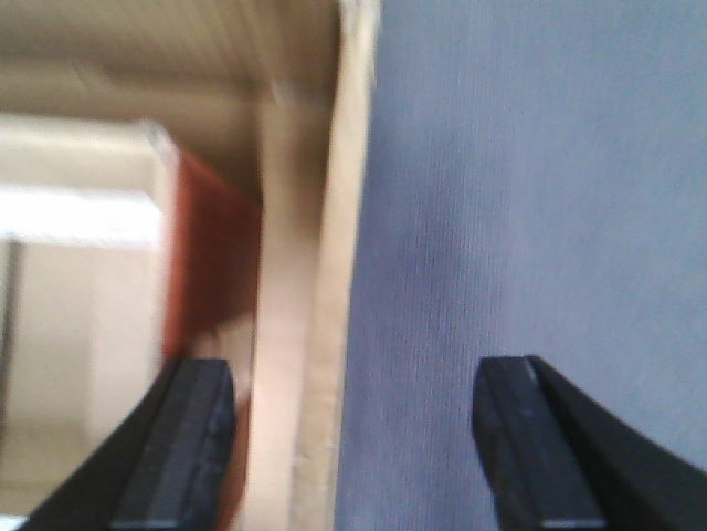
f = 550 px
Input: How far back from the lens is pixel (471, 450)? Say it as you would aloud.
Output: thirty centimetres
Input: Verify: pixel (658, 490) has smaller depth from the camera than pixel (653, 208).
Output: yep
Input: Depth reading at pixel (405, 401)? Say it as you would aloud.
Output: thirty centimetres
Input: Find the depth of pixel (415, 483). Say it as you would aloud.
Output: twenty-nine centimetres
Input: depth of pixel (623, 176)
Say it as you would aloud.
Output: thirty-one centimetres
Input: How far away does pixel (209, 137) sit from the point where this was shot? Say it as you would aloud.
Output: thirty-one centimetres
